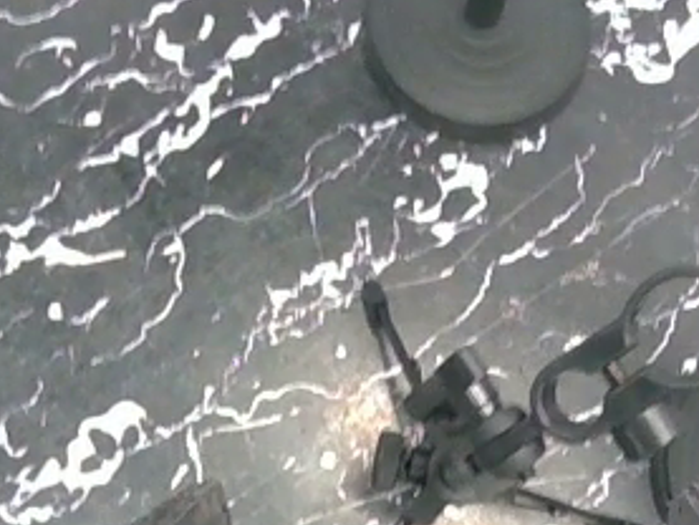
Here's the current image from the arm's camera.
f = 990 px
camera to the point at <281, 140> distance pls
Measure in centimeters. It's roughly 47.5 centimetres from the lens.
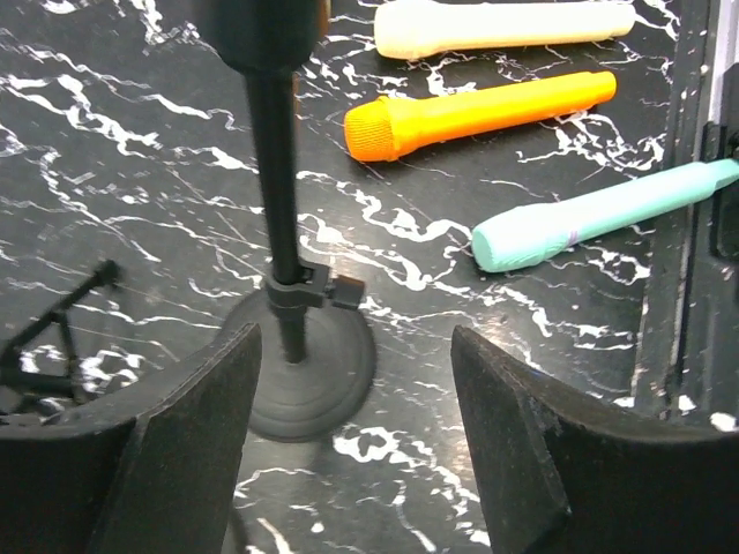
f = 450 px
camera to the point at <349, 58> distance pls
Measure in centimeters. It's roughly 41.1 centimetres from the lens.
